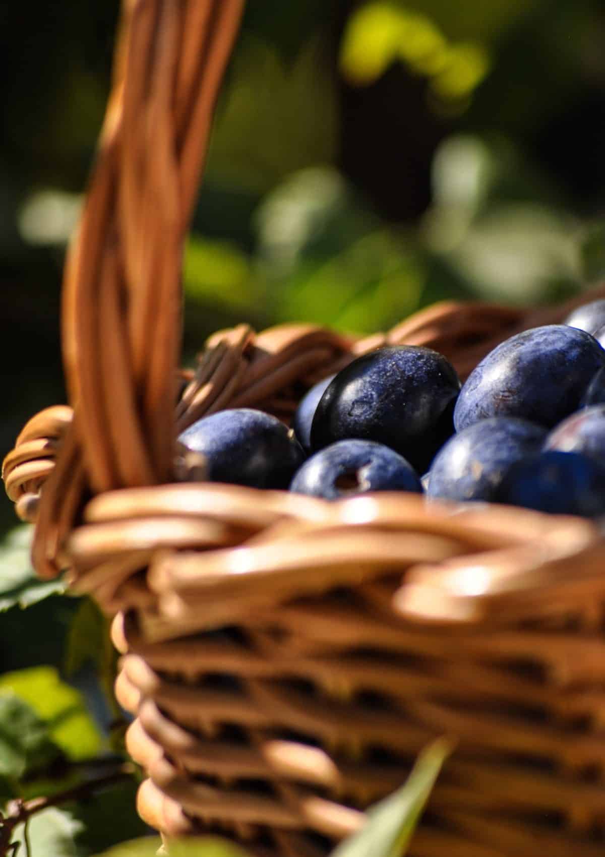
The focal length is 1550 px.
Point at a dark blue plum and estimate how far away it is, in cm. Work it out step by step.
Pixel: (391, 402)
Edges: (314, 416), (459, 390)
Apparent size = sqrt((459 - 314)**2 + (416 - 390)**2) = 147 px
True size ~ 3.8 cm
Depth = focal length * true size / apparent size = 1550 * 3.8 / 147 = 40.1 cm
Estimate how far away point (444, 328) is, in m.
0.451
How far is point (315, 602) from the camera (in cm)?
33.4
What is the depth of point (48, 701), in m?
0.432
